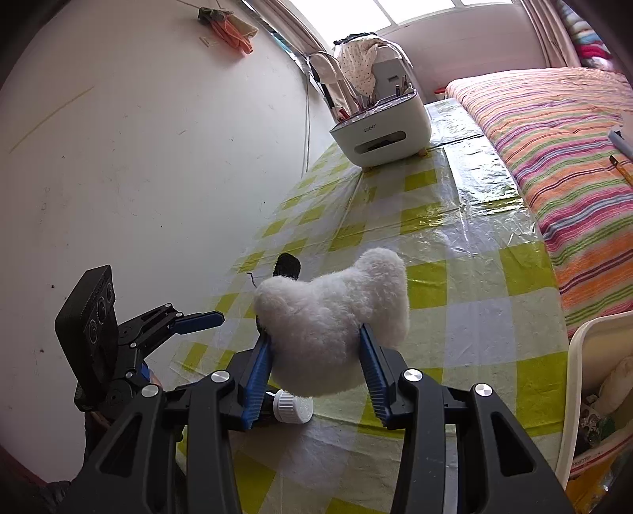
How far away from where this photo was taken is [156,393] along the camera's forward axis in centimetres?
6.1

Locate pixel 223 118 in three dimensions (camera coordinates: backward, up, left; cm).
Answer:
(-78.3, 59.8, 36.8)

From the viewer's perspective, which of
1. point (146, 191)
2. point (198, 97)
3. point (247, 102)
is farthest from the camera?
point (247, 102)

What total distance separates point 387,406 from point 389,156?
476mm

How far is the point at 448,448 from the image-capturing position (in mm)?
105

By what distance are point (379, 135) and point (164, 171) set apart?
62.8 centimetres

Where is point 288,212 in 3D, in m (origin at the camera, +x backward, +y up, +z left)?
(-0.585, 0.138, 0.069)

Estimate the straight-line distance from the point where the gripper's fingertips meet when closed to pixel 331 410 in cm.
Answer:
9.3

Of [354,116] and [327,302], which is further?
[354,116]

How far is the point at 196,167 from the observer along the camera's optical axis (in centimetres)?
69.6

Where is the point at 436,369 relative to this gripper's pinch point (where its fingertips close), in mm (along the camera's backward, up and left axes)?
(-24, -38, -87)

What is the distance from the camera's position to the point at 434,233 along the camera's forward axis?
25.4cm

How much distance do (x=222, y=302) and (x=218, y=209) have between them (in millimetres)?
440

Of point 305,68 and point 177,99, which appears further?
point 305,68

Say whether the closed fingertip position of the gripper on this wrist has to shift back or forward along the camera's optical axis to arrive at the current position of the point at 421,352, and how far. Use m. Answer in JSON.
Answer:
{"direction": "forward", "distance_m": 0.041}

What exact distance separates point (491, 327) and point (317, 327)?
0.455ft

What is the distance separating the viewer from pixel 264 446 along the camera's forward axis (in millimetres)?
177

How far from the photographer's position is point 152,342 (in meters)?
0.195

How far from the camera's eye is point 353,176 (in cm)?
52.7

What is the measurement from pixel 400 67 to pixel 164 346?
7.409 ft

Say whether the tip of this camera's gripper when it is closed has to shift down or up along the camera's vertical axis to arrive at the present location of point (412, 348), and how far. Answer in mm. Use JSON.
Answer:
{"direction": "down", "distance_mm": 27}

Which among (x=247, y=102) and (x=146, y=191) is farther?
(x=247, y=102)

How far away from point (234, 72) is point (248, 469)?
4.372ft

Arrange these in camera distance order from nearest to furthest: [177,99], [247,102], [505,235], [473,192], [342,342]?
[342,342] → [505,235] → [473,192] → [177,99] → [247,102]

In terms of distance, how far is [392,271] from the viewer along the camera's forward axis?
0.126 metres

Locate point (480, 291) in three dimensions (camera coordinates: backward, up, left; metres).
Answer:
(-0.173, -0.019, -0.140)

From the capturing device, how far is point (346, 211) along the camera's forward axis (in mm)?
419
